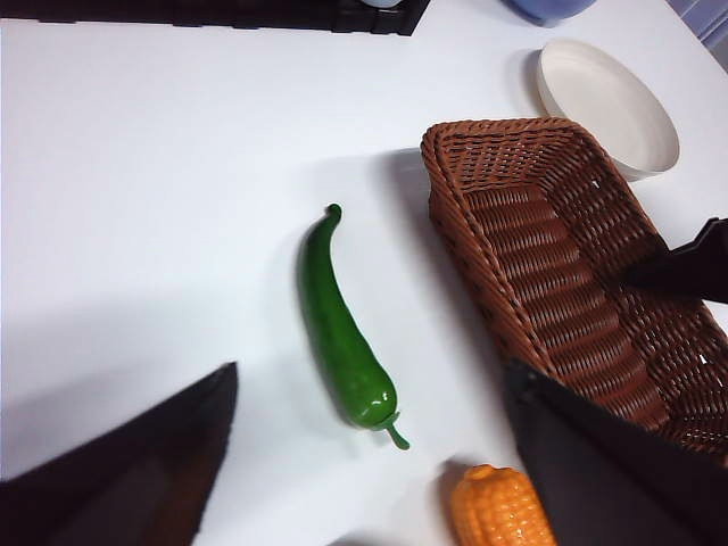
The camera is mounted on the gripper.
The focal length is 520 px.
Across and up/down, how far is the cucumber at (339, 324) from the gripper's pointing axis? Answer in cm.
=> Left: 2.0cm; down: 6.4cm
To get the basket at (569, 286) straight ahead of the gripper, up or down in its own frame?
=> Down
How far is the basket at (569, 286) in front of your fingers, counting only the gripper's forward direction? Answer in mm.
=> 284mm
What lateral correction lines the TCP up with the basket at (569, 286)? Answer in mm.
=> Right: 163mm
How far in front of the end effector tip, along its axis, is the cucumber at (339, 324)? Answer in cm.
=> 16.3cm
